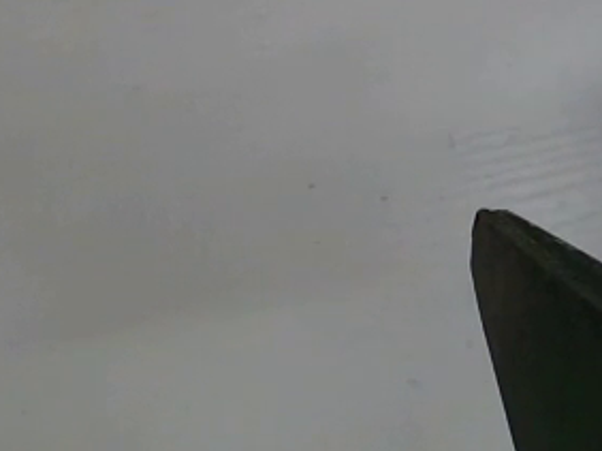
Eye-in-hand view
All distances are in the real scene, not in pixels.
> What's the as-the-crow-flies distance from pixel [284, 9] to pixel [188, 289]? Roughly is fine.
5 inches
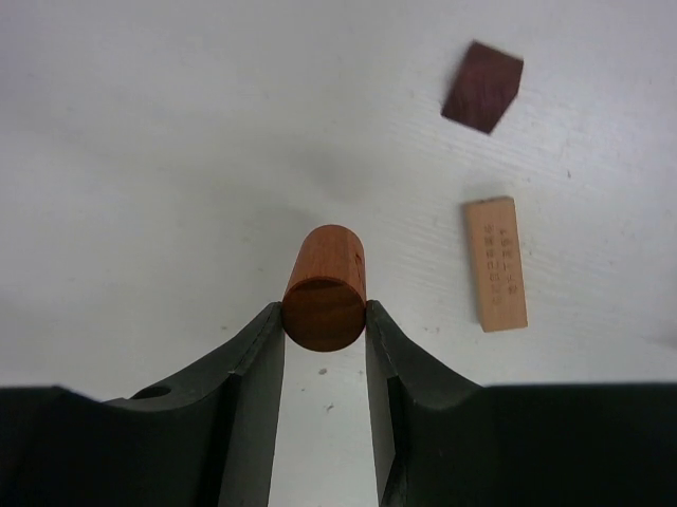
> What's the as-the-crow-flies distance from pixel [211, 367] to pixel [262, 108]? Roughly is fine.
7 inches
